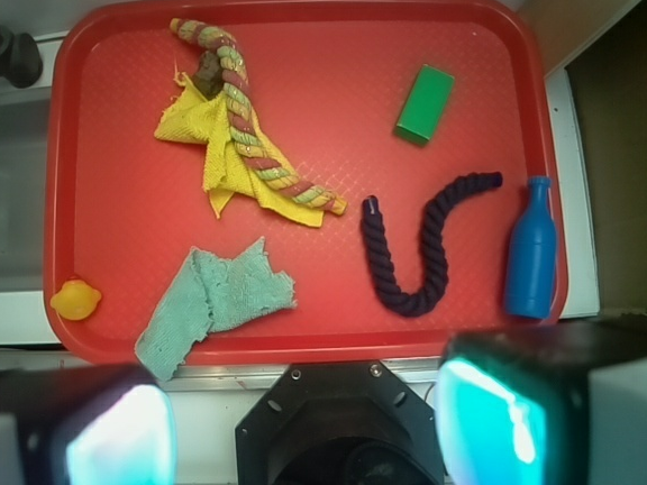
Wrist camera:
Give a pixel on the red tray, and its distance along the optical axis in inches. column 302, row 151, 12.6 in
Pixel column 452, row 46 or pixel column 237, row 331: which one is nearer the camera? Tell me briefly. The nearer one is pixel column 237, row 331.
